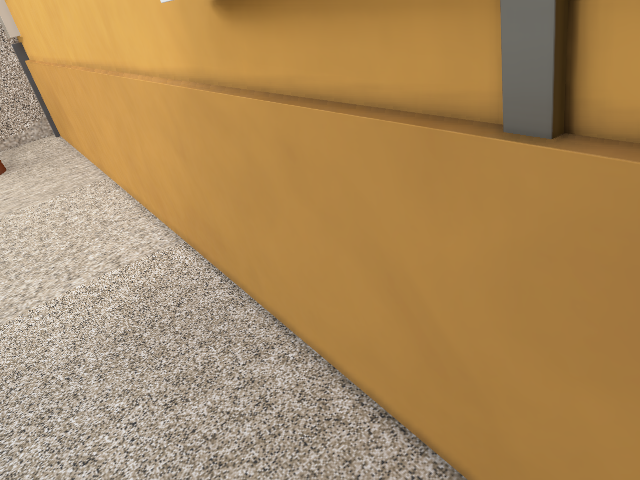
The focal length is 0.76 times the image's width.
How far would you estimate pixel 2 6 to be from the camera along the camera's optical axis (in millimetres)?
3993

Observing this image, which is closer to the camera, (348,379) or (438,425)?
(438,425)

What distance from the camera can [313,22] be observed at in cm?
78.1

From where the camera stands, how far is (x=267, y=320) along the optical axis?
151.1 centimetres

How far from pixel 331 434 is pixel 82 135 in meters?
3.035

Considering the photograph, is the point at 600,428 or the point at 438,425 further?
the point at 438,425

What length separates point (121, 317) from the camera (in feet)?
5.562

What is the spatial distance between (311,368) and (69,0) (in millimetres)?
1902

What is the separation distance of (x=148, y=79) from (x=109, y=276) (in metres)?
0.835

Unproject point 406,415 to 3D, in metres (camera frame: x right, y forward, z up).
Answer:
(0.183, 1.042, -0.372)

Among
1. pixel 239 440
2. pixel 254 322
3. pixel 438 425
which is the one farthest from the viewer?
pixel 254 322

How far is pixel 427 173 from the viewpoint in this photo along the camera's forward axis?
0.655m

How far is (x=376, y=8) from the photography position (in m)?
0.656

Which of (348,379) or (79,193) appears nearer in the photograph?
(348,379)

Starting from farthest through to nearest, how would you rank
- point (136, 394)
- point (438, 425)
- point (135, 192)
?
point (135, 192) → point (136, 394) → point (438, 425)

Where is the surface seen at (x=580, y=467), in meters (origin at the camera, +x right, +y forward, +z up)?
(0.350, 0.661, -0.306)

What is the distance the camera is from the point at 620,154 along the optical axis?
0.446 meters

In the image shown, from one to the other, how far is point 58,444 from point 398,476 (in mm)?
859

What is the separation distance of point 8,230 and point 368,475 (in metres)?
2.539

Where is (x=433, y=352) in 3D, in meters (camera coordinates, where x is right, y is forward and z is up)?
(0.194, 0.841, -0.193)

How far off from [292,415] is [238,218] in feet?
1.809

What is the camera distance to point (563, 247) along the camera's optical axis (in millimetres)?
528

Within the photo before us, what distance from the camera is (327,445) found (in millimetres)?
1075
